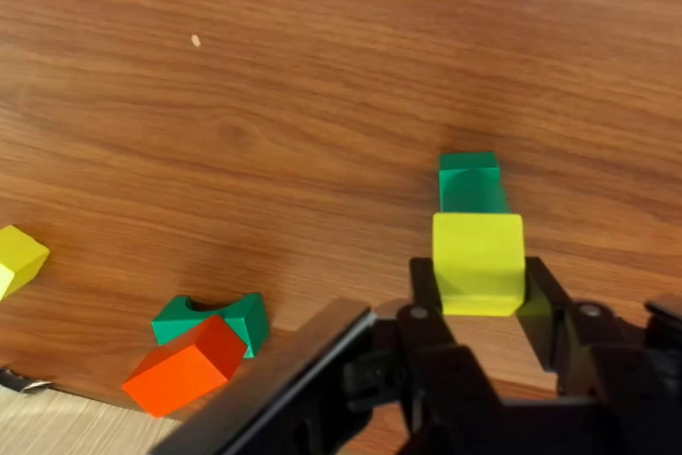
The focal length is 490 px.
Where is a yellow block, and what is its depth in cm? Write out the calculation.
Location: (479, 262)
Endpoints: (479, 214), (479, 315)
Span in pixels = 315 - 214 = 101 px
Actual span ~ 3.4 cm
Distance = focal length * actual span / span in pixels = 490 * 3.4 / 101 = 16.5 cm
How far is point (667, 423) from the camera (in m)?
0.080
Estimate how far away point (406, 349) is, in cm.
11.2
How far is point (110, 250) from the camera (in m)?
0.321
